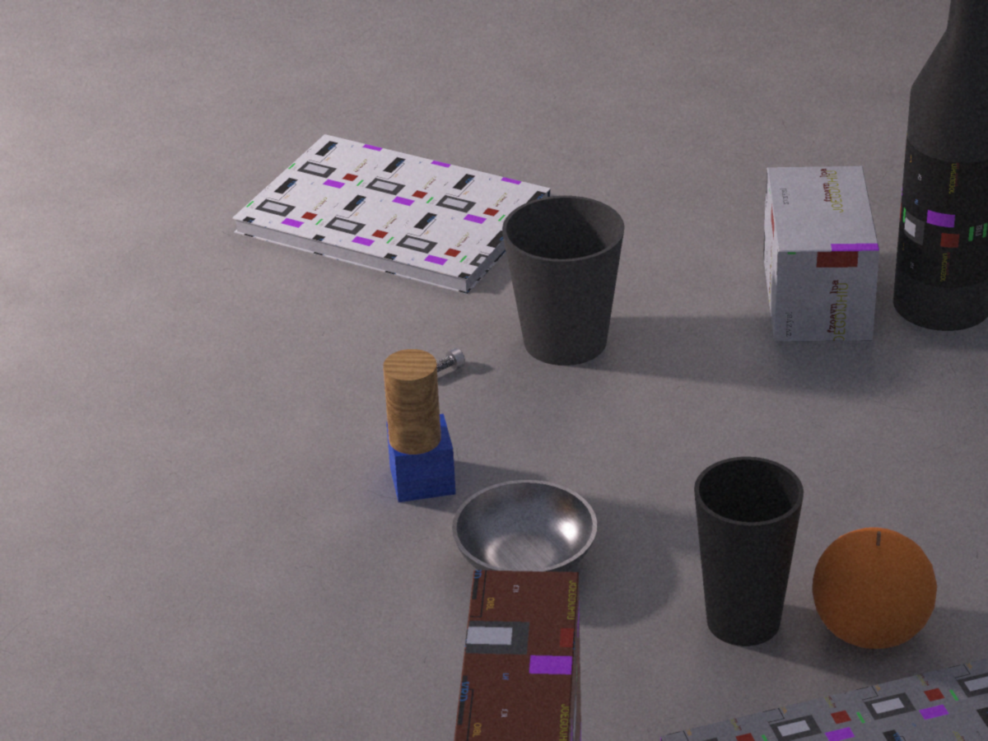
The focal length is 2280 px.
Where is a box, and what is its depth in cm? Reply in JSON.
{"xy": [820, 253], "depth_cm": 169.6}
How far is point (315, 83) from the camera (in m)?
2.099
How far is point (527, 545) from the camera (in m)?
1.555
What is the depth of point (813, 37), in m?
2.139
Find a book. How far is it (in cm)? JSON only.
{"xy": [389, 212], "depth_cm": 188.6}
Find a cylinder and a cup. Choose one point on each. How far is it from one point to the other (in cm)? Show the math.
Cylinder: pixel (412, 401), depth ≈ 155.3 cm
Cup: pixel (746, 548), depth ≈ 141.3 cm
Gap across the image ≈ 23.1 cm
Depth gap = 155.3 - 141.3 = 14.0 cm
Straight-line distance = √(gap across the image² + depth gap²) = √(23.1² + 14.0²) = 27.0 cm
